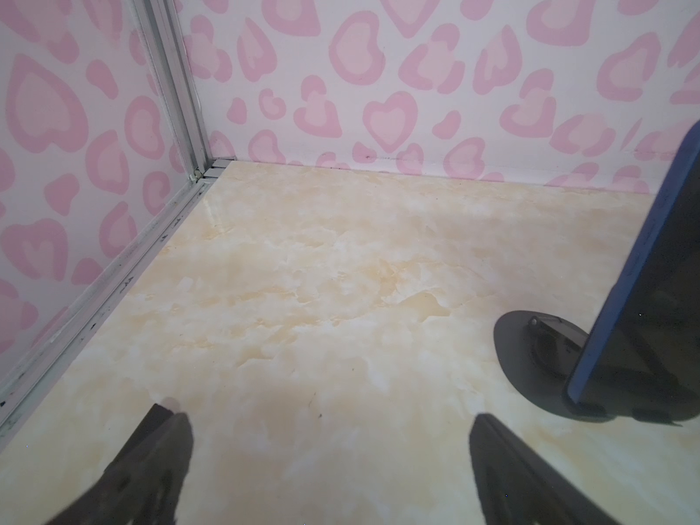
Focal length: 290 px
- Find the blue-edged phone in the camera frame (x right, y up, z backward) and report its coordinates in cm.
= (17.1, -2.8, -14.4)
